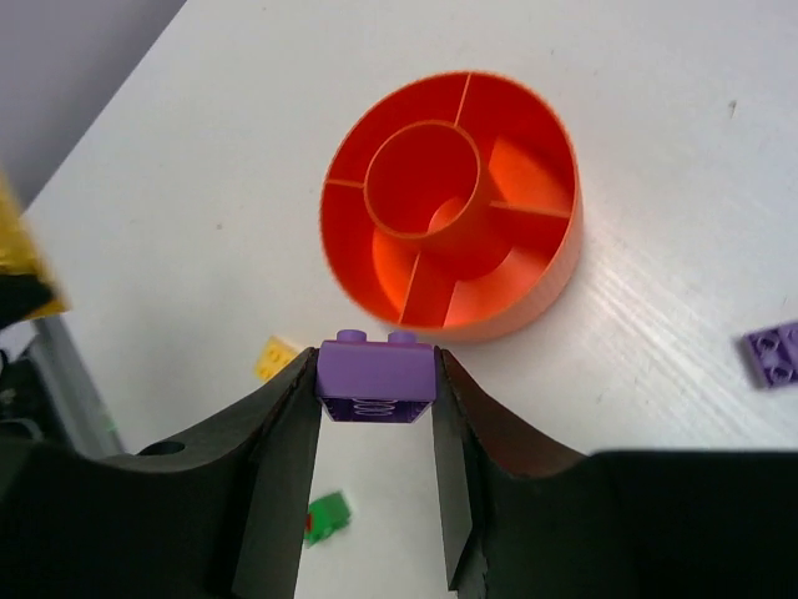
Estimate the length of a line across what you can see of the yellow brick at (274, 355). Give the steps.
Real size ≈ 3.4 cm
Edge pixels: (258, 377), (285, 343)
Apparent size = √((285 - 258)² + (377 - 343)²) = 43 px
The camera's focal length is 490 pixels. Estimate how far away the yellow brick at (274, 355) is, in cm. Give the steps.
Depth = focal length · real size / apparent size = 490 · 3.4 / 43 = 38.7 cm
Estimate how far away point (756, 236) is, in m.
0.286
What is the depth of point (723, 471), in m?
0.034
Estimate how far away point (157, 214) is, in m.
0.492
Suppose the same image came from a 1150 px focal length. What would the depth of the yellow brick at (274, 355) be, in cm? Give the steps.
Depth = focal length · real size / apparent size = 1150 · 3.4 / 43 = 90.9 cm
